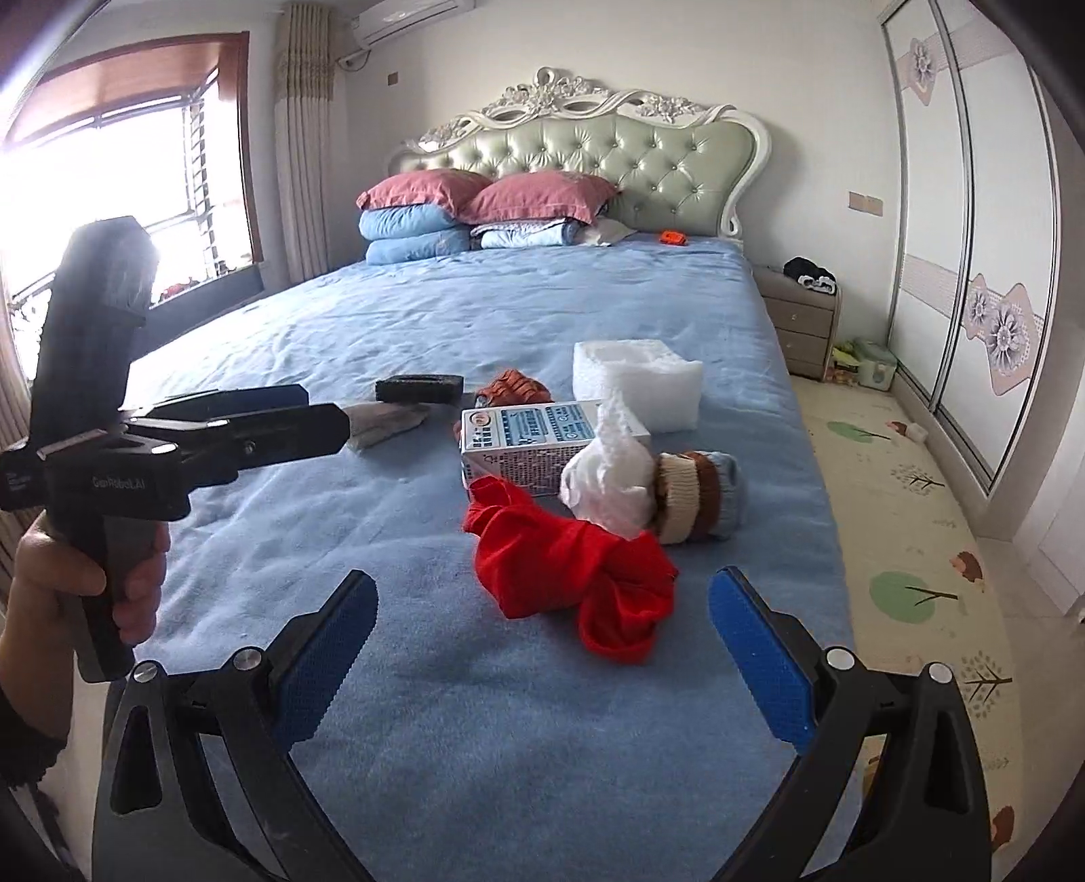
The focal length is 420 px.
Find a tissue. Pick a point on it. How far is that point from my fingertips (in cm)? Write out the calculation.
Where the fingertips would meet: pixel (543, 572), depth ≈ 12.9 cm
Tissue: pixel (608, 475), depth ≈ 20.2 cm
Ahead = object depth - fingertip depth = 20.2 - 12.9 = 7.3 cm
Right of the fingertips ≈ 3.2 cm
Down from the fingertips ≈ -2.7 cm
Total distance = √(ahead² + right² + down²) = √(7.3² + 3.2² + (-2.7)²) = 8.4 cm
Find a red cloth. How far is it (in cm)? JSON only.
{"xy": [540, 562], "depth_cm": 16.3}
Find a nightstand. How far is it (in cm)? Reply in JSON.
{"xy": [804, 317], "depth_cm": 144.1}
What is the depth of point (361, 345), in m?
0.58
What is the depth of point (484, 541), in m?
0.17
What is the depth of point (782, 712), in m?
0.06
